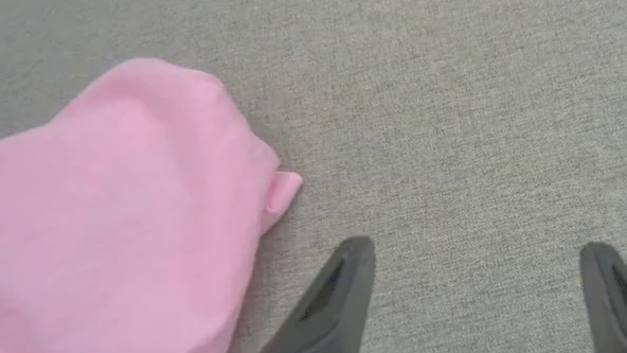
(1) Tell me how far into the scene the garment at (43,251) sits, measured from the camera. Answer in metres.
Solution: 0.195
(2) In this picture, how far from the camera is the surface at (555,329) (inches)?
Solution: 5.6
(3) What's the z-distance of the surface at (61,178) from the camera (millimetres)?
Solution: 206
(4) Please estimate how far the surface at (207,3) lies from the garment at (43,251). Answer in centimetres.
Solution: 15.2
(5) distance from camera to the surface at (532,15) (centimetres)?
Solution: 20.0
